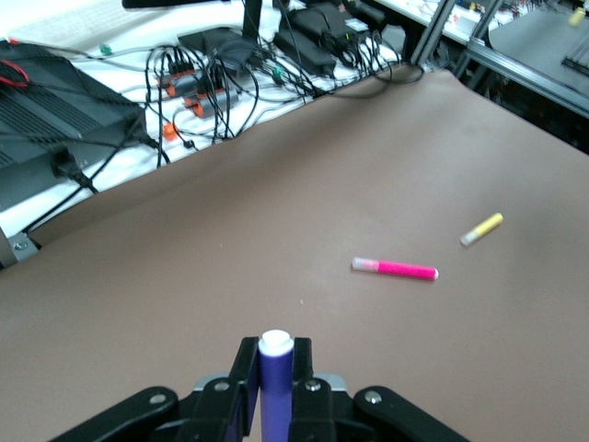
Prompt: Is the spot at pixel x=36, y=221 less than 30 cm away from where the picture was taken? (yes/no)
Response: no

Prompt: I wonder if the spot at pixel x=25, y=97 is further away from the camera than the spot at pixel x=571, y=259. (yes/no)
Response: no

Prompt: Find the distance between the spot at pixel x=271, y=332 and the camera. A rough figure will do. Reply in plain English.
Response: Its depth is about 16 cm.

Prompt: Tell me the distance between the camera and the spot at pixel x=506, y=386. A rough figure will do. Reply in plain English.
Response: 44 cm or so.

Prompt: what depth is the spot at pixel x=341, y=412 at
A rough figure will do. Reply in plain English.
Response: It's 11 cm away.

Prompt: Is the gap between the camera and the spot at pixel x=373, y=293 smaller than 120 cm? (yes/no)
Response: yes

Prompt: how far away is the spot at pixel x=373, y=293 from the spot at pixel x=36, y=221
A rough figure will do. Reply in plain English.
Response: Roughly 43 cm.

